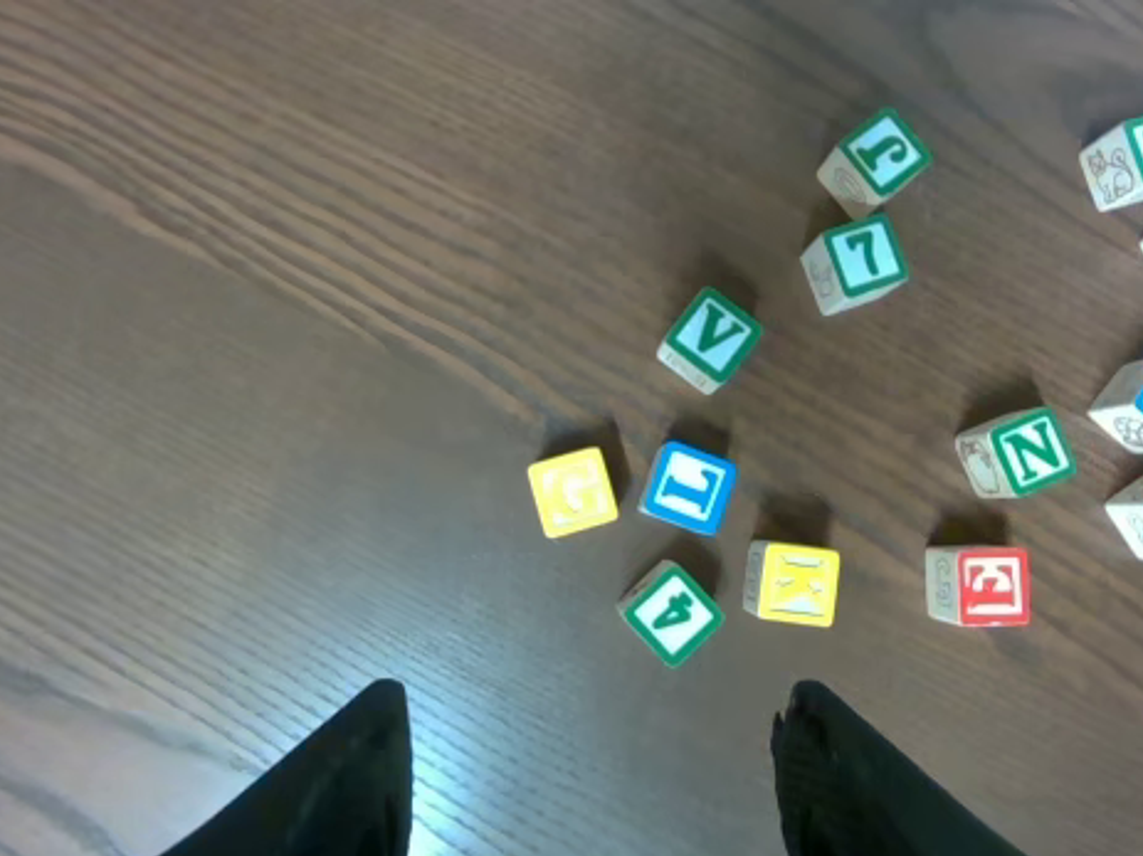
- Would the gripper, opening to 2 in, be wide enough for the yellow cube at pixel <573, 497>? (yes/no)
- yes
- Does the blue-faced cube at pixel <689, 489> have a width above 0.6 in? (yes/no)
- yes
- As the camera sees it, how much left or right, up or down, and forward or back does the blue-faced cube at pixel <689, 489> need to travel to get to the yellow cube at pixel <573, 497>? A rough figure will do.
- left 2 in / down 0 in / back 0 in
